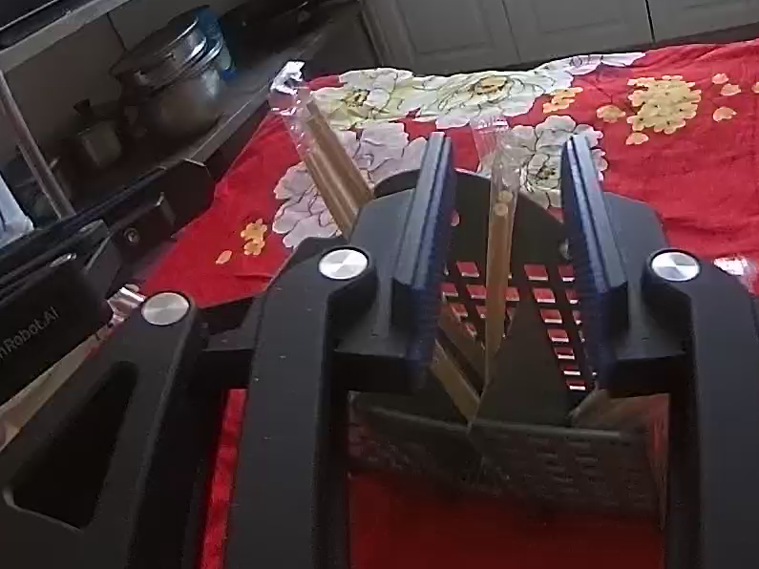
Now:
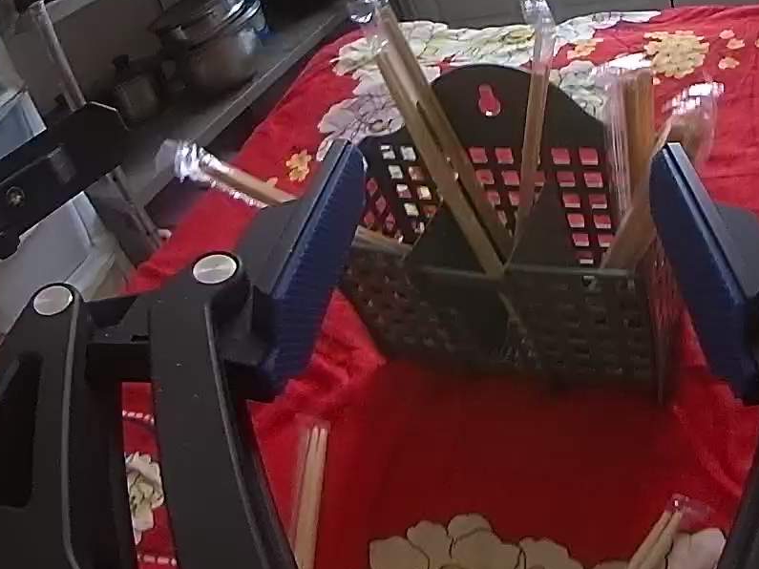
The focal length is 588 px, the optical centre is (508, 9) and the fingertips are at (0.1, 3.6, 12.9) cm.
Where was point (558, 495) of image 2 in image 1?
out of view
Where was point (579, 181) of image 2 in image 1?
[560, 298]
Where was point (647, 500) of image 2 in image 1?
out of view
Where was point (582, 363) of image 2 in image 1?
[571, 494]
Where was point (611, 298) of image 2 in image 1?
[602, 453]
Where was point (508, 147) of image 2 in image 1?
[472, 261]
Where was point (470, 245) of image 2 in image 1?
[432, 371]
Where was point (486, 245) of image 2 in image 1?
[451, 370]
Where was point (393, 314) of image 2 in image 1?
[352, 436]
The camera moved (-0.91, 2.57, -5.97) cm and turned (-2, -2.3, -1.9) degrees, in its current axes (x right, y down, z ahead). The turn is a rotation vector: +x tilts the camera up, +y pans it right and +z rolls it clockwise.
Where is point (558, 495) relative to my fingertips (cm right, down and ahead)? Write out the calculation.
Match in image 1: out of view, so can't triangulate
Depth by eye ~ 20.1 cm
Right of the camera ~ 2.3 cm
Down from the camera ~ 22.4 cm
Offset = (right, down, depth) - fingertips = (2.3, 22.4, 20.1) - (0.1, 3.6, 12.9) = (2.2, 18.8, 7.2) cm
If I closed now, would that point be between the fingertips? no
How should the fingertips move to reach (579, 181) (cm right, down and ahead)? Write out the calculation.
Match in image 1: (560, 298)
Lens distortion: too large to triangulate
Depth by eye ~ 28.2 cm
Right of the camera ~ 3.6 cm
Down from the camera ~ 8.6 cm
Offset = (right, down, depth) - fingertips = (3.6, 8.6, 28.2) - (0.1, 3.6, 12.9) = (3.5, 5.0, 15.3) cm
If I closed now, would that point be between the fingertips? no
